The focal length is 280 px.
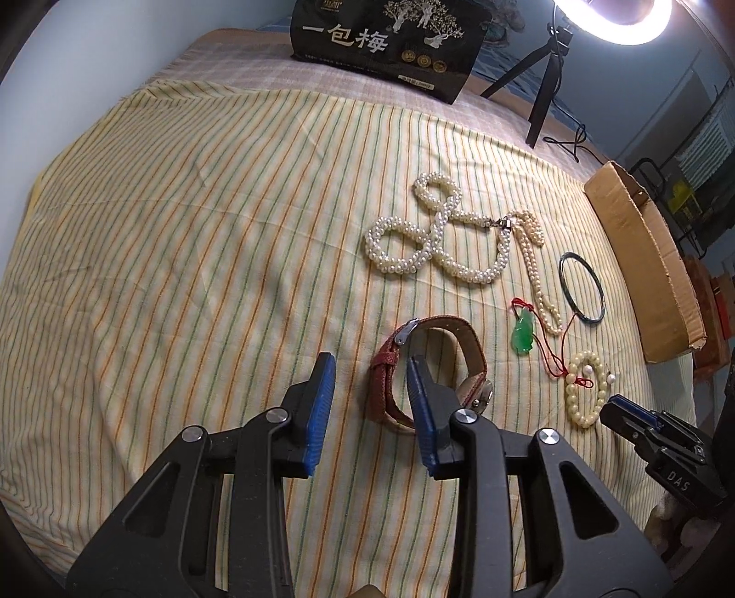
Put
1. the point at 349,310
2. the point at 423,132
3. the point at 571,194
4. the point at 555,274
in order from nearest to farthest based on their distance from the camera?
the point at 349,310
the point at 555,274
the point at 423,132
the point at 571,194

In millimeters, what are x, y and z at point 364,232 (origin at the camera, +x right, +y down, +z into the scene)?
(-2, -35, 168)

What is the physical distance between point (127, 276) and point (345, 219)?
0.457 feet

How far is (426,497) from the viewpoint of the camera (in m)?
0.113

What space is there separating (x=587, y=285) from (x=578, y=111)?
1.913 meters

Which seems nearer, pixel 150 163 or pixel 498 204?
pixel 150 163

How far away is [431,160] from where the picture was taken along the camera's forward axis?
21.8 centimetres

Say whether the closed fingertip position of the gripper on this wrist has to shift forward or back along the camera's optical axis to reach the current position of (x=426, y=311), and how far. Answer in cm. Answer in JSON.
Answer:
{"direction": "forward", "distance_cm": 2.6}

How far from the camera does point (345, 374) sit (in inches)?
5.21

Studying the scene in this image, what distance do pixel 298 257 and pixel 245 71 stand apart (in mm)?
279

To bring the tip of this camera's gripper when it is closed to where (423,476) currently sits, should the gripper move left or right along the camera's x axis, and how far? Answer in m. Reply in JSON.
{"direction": "right", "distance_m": 0.028}

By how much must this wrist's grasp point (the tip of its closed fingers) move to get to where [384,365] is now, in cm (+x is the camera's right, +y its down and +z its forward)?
(0.7, -0.2, -0.9)

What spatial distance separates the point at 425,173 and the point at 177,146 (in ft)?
0.653

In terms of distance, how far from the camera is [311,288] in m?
0.145

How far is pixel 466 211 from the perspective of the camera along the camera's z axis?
20.3cm

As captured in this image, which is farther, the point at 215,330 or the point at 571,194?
the point at 571,194

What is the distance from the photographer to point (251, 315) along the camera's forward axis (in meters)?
0.132

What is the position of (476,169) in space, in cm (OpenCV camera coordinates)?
(9.9, -11.1, 23.1)

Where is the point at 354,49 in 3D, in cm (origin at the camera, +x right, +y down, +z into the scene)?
(-1.7, -29.6, 25.6)

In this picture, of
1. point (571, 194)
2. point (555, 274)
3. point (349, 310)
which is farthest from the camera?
point (571, 194)

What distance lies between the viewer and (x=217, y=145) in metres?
0.172

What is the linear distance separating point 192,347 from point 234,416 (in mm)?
40

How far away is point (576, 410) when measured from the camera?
0.487 feet

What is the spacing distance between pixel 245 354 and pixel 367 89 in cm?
29.7

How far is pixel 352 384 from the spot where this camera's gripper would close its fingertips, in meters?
0.013

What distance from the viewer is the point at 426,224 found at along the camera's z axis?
18.5cm
